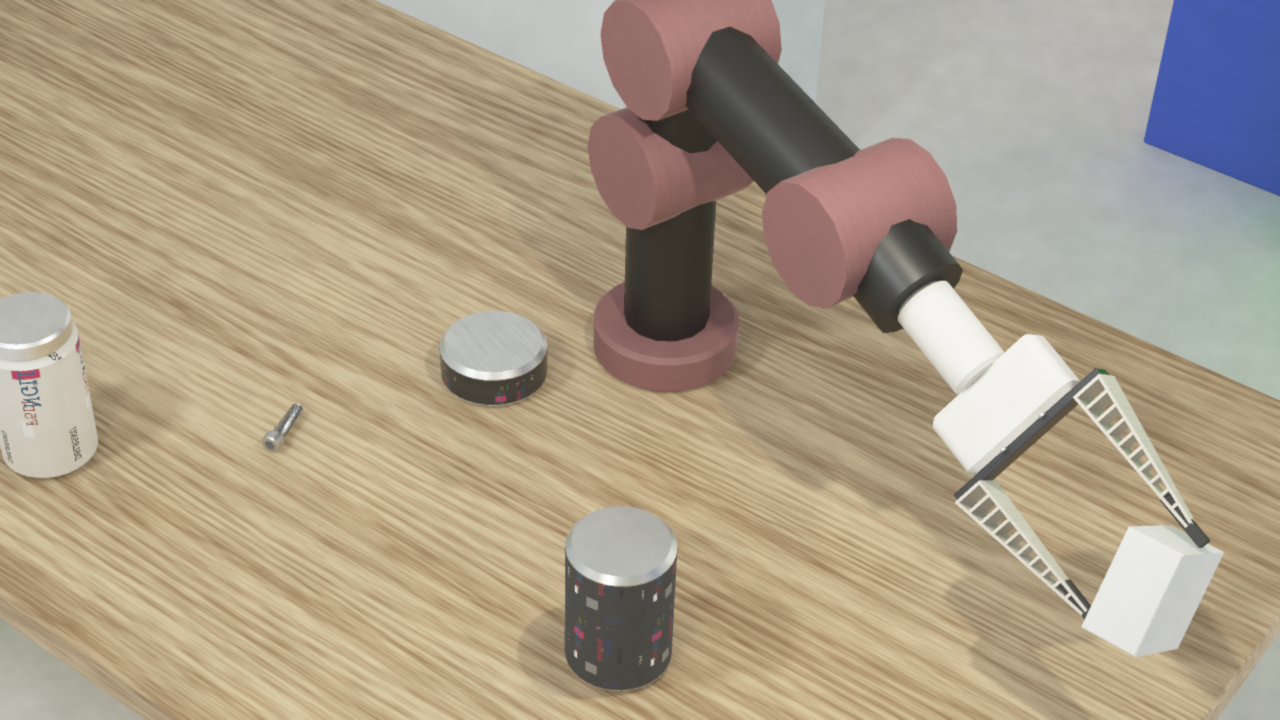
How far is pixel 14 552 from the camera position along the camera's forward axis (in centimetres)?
151.7

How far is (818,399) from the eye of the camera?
65.75 inches

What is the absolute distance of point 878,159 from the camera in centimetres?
139.9

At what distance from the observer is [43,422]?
153.6cm

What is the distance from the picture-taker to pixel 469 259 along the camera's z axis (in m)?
1.800

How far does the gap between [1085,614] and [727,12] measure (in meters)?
0.487

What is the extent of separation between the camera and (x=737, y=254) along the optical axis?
181.5 cm

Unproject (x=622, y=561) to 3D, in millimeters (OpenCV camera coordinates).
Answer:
(-11, 131, 1371)

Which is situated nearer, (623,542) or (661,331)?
(623,542)

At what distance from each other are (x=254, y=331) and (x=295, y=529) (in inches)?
9.33

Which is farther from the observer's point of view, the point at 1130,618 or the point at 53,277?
the point at 53,277

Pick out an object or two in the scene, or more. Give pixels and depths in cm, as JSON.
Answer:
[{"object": "jar", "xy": [43, 388], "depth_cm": 151.7}, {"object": "box", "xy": [1151, 590], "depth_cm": 125.7}]

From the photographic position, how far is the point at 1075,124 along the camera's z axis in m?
3.326

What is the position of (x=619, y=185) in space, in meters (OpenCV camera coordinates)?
(-0.015, -0.131, 1.579)

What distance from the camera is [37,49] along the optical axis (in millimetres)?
2040

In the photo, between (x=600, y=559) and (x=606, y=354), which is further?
(x=606, y=354)

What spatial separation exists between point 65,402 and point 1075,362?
0.795 m

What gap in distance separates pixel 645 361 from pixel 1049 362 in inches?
16.14
